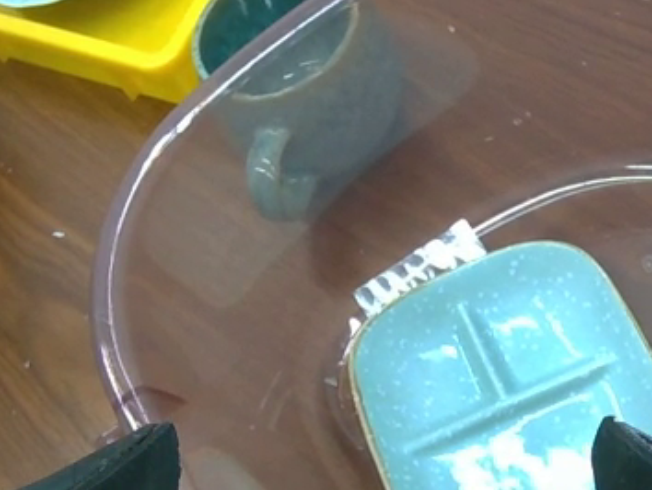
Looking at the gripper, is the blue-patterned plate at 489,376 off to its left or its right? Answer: right
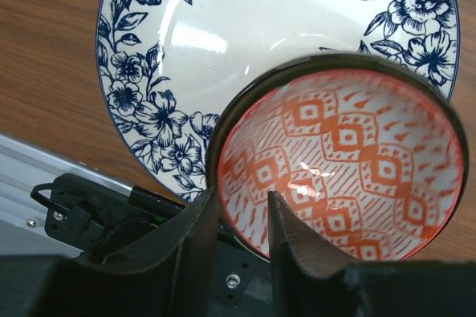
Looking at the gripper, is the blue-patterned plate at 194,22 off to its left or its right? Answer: left
